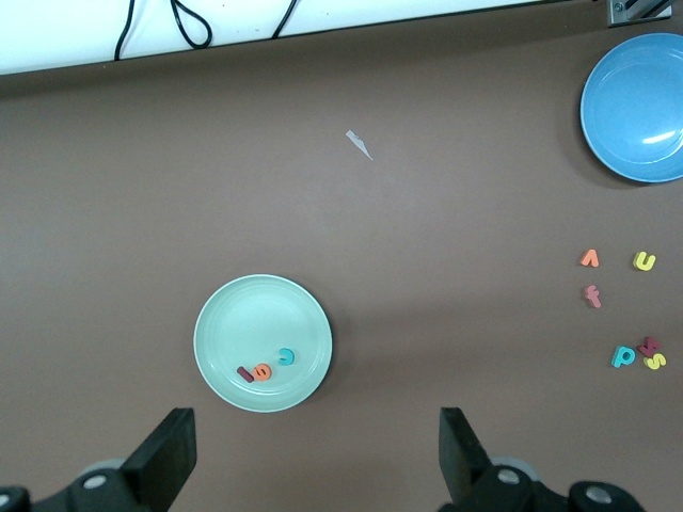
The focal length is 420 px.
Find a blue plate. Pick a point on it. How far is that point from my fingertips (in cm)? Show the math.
Where the fingertips would meet: at (318, 416), depth ~ 16.4 cm
Blue plate: at (632, 100), depth ~ 56.3 cm
Forward = object depth - fingertip depth = 56.3 - 16.4 = 39.9 cm
Right of the fingertips ~ 40.5 cm
Down from the fingertips ~ -28.2 cm
Total distance = sqrt(forward**2 + right**2 + down**2) = sqrt(39.9**2 + 40.5**2 + (-28.2)**2) = 63.5 cm
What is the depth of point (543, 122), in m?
0.575
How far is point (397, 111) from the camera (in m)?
0.583
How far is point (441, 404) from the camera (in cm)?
60.1
